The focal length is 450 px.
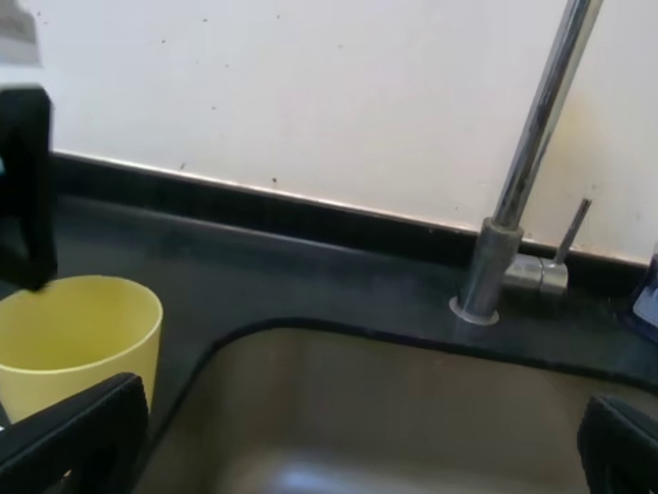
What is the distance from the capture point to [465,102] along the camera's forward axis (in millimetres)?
453

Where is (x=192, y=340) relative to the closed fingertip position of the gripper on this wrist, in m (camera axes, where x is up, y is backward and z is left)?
(-0.039, -0.244, 0.109)

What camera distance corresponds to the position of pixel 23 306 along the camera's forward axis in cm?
23.7

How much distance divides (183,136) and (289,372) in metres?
0.281

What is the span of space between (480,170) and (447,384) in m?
0.232

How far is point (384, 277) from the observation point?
0.468 metres

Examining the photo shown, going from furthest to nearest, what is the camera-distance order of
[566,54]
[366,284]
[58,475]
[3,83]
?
[3,83], [366,284], [566,54], [58,475]

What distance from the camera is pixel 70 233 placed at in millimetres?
457

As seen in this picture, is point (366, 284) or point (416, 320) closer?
point (416, 320)

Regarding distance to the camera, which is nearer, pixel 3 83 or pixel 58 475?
pixel 58 475

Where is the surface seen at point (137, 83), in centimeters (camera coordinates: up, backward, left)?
(16.9, -47.9, 19.6)

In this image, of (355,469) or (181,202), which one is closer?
(355,469)

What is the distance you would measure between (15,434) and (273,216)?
0.444 meters

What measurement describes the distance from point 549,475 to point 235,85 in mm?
508

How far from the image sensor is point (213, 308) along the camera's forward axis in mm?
382

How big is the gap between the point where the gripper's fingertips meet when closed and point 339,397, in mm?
332

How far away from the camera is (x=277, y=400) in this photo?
40.4 centimetres

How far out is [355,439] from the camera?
17.04 inches

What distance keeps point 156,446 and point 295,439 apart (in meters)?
0.189

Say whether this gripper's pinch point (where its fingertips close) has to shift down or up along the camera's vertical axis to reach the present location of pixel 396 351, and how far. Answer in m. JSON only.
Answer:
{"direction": "down", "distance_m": 0.060}

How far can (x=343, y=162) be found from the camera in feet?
1.619

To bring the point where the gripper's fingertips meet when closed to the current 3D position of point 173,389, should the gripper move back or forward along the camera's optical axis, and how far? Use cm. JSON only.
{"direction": "forward", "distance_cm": 20.1}

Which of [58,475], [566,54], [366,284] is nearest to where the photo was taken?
[58,475]

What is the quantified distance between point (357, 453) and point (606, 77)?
0.448m

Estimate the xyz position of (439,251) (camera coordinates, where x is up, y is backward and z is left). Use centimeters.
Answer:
(-0.6, -50.6, -12.7)

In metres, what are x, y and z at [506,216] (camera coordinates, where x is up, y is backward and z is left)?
(0.027, -0.384, -0.157)

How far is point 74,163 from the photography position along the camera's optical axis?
0.508m
